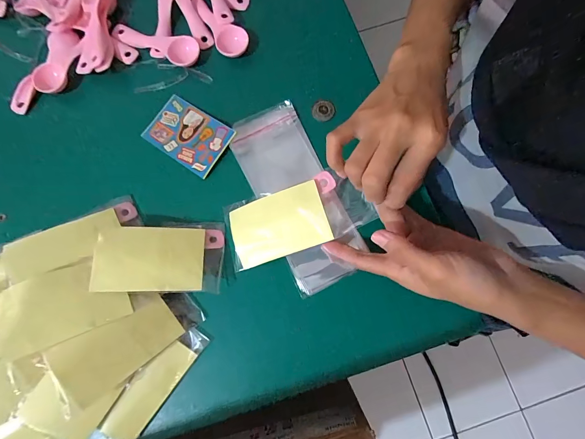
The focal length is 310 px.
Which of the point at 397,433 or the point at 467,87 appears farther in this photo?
the point at 397,433

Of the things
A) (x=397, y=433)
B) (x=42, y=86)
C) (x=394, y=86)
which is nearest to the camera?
(x=394, y=86)

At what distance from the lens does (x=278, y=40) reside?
39.8 centimetres

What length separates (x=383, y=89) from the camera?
0.791ft

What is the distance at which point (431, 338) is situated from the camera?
29.0cm

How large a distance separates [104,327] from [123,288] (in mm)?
35

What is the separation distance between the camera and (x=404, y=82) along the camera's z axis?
233 millimetres

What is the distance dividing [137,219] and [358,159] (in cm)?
23.8

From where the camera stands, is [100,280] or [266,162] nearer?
[100,280]

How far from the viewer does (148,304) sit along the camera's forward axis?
0.940ft

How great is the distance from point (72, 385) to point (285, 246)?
20.3cm

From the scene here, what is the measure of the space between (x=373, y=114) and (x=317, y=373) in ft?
0.755

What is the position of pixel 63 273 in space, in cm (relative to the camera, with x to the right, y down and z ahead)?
(-19.9, 4.7, 27.4)

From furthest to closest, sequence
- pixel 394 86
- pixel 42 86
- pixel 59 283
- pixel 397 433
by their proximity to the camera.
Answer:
pixel 397 433 → pixel 42 86 → pixel 59 283 → pixel 394 86

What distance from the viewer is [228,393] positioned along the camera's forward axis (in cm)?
28.6

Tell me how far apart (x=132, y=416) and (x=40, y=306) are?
12.2 cm

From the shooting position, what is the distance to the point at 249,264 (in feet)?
0.986

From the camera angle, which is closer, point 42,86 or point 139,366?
point 139,366

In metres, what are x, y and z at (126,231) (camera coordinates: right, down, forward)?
(-0.154, 0.011, 0.291)

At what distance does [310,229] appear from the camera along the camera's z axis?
28.7 centimetres

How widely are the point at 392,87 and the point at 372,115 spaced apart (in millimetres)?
29

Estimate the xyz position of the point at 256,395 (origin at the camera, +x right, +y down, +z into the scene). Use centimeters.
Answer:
(-3.3, 16.1, 28.5)

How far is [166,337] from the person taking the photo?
28.6 cm
